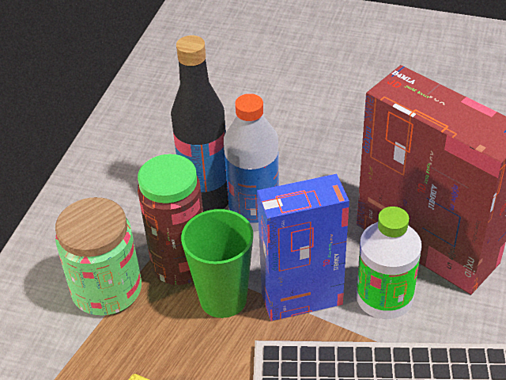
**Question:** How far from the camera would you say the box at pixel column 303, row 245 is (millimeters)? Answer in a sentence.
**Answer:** The box at pixel column 303, row 245 is at a depth of 889 millimeters.

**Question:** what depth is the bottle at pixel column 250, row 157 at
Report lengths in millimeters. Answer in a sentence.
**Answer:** The camera sees the bottle at pixel column 250, row 157 at a depth of 970 millimeters.

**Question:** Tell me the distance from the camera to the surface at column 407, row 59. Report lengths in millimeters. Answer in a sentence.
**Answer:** The distance from the camera to the surface at column 407, row 59 is 1273 millimeters.

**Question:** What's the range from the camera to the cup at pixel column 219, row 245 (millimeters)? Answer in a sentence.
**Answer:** The cup at pixel column 219, row 245 appears at a camera distance of 967 millimeters.

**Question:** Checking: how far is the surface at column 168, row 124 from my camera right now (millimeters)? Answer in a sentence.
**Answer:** Measured from the camera, the surface at column 168, row 124 is 1194 millimeters away.

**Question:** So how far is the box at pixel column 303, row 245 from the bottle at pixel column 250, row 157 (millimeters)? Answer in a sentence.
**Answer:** The actual distance between the box at pixel column 303, row 245 and the bottle at pixel column 250, row 157 is close to 133 millimeters.

